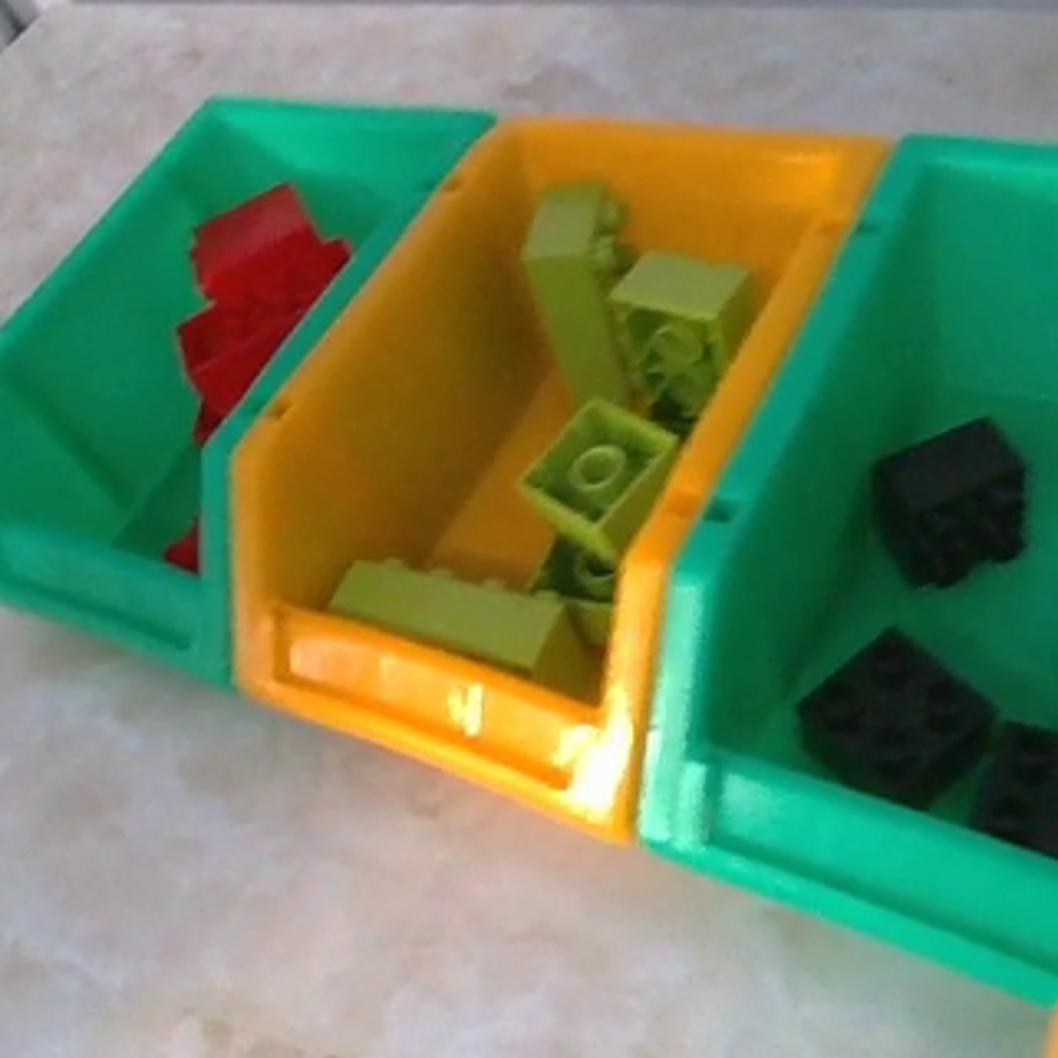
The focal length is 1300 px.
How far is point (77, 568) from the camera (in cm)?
38.1
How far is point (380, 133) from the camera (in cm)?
40.3
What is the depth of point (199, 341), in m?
0.422
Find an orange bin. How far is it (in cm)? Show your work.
Pixel: (393, 446)
Edges: (394, 747), (628, 124)
Size in pixels = √((628 - 394)² + (747 - 124)²) = 665 px
Physical size ≈ 18.3 cm
Distance = focal length · physical size / size in pixels = 1300 · 18.3 / 665 = 35.8 cm
